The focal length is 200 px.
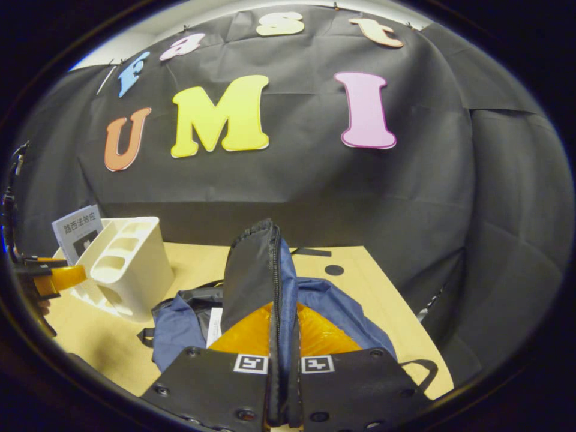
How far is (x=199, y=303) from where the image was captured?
0.33 meters

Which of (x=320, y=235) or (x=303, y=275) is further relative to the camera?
(x=320, y=235)

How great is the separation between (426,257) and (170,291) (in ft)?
2.72

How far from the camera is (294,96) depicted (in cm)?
49.8

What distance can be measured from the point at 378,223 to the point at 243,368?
628 mm

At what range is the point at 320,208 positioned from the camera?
1.948ft

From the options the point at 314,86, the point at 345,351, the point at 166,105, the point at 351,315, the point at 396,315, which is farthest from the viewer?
the point at 166,105

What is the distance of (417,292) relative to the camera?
62.6 centimetres

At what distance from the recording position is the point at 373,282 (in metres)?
0.47

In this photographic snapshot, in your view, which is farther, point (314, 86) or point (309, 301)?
point (314, 86)

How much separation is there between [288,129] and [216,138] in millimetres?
227

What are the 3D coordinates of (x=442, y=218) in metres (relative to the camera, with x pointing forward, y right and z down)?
(0.528, 0.532, -0.009)

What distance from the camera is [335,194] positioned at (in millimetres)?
572

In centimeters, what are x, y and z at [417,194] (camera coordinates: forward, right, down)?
(53.3, 41.5, -8.8)

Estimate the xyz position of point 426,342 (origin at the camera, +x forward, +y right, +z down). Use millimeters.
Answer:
(244, 296, 284)

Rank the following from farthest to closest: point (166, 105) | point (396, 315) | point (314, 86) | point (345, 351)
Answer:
point (166, 105) > point (314, 86) > point (396, 315) > point (345, 351)

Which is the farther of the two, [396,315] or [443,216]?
[443,216]

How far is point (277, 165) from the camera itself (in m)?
0.56

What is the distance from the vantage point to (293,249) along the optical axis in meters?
0.65

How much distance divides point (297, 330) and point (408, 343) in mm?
352

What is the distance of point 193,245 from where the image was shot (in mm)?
658

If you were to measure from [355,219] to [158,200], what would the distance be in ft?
2.29

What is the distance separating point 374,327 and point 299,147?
525 millimetres
